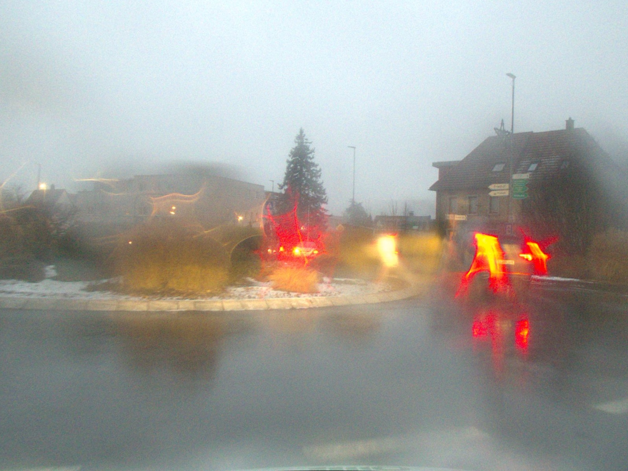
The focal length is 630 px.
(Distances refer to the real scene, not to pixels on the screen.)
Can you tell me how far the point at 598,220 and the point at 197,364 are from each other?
88.5 feet

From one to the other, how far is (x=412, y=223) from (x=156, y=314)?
3610 centimetres

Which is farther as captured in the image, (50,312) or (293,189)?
(293,189)

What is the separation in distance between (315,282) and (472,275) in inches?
243

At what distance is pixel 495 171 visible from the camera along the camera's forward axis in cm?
2819

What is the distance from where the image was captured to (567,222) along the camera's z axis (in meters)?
31.1

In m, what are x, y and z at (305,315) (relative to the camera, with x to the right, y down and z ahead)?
(-0.16, 1.49, 12.40)

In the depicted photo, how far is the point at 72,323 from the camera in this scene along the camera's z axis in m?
13.3

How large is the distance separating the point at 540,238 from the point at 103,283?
996 inches

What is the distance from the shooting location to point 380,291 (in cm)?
1448

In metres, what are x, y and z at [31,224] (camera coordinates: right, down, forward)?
(-7.35, -0.28, 16.63)

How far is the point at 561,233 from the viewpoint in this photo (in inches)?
1293

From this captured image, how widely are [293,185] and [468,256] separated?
60.4 meters

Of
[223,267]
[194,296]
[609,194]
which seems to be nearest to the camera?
[194,296]

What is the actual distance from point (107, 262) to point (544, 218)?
24.7 meters

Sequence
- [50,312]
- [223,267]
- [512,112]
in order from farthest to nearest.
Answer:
[512,112] → [223,267] → [50,312]

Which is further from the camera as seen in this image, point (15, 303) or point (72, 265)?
point (72, 265)

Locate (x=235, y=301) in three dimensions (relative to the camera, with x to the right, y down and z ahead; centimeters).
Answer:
(-143, 115, 1159)

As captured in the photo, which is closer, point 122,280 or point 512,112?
point 122,280

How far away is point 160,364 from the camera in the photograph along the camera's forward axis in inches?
480

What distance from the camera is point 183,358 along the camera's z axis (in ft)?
40.5

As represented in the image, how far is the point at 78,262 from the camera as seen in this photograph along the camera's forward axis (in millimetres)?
13233

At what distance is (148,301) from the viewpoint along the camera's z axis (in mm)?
11144
